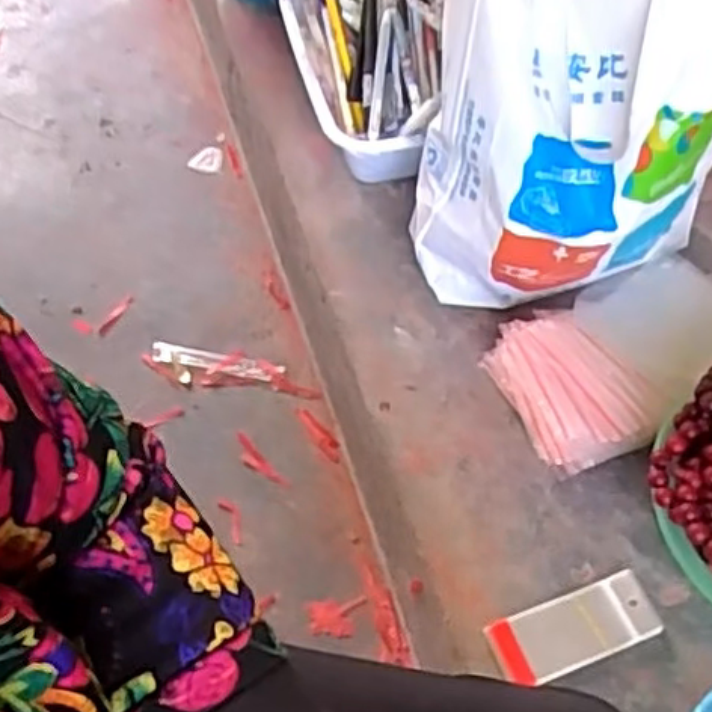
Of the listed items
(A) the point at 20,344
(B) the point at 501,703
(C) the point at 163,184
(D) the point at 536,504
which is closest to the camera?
(A) the point at 20,344

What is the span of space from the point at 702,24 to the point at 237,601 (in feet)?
1.682

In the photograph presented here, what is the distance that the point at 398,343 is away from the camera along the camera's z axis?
840 mm

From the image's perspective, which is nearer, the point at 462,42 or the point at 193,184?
the point at 462,42

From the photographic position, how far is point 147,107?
1345 millimetres

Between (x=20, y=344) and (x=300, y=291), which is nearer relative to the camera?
(x=20, y=344)

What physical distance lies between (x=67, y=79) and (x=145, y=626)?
121.6cm

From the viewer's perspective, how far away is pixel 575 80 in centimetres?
72.5

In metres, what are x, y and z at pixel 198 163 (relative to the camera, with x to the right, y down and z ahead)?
(-0.213, -0.259, 1.268)

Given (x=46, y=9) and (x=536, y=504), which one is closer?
(x=536, y=504)

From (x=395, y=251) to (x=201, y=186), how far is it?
1.439ft

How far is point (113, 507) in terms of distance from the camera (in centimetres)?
35.9

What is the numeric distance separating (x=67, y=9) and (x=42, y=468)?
142.7 centimetres

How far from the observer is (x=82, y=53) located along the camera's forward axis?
4.640 ft

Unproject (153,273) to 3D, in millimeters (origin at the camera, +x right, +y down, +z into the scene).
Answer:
(-253, -101, 1161)

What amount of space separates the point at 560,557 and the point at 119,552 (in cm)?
43.9

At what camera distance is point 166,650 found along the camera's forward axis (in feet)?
1.161

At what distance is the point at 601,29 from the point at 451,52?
111mm

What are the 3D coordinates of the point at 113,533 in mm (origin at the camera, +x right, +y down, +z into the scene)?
(-94, 69, 357)

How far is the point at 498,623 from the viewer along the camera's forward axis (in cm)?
67.7

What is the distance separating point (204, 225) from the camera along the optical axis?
1213 mm

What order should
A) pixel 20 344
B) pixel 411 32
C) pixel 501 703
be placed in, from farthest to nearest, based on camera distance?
pixel 411 32 → pixel 501 703 → pixel 20 344

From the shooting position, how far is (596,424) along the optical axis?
2.360ft
